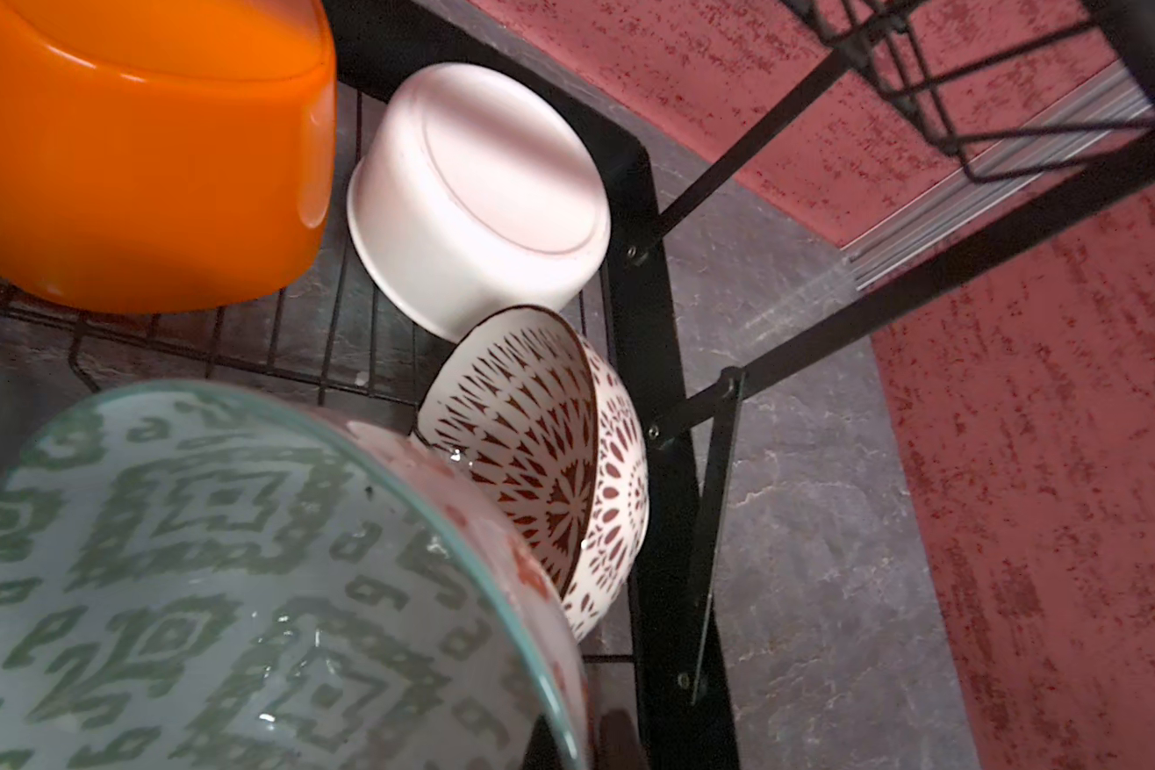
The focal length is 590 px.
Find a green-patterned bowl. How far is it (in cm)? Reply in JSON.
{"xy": [268, 650], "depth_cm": 13.8}
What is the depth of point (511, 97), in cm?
25.1
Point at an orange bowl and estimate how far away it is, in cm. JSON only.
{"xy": [116, 49], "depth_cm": 13.4}
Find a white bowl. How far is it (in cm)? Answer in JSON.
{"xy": [478, 211], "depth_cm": 21.6}
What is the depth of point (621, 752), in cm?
7.7
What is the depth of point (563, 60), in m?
0.457
